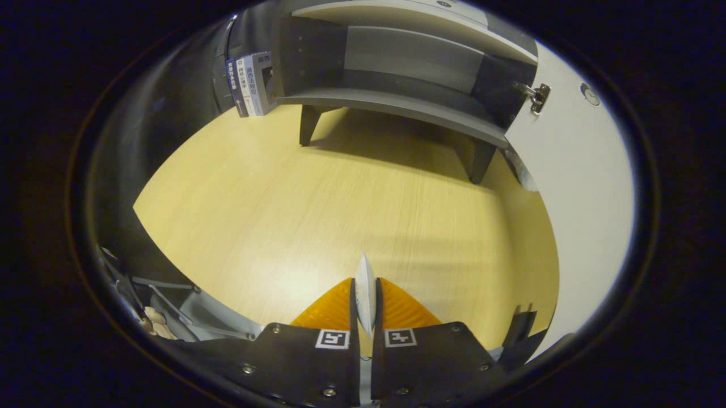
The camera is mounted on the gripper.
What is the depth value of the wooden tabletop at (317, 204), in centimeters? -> 24.9cm
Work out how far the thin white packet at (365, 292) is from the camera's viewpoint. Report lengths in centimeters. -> 11.3cm
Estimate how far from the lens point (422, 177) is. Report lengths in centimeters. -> 28.3cm
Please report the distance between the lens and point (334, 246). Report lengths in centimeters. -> 22.0cm
